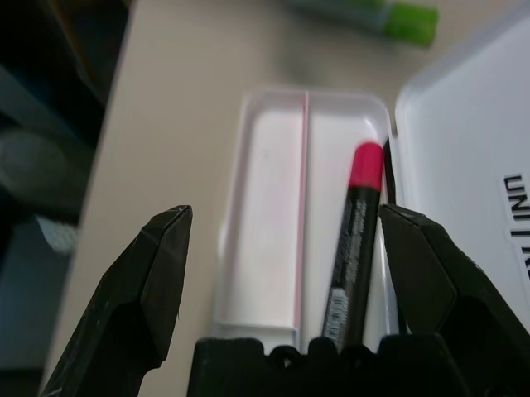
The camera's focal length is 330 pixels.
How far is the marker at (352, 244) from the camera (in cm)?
14.7
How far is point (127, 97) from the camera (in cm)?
21.3
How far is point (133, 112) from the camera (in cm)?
20.8
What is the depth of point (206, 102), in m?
0.212
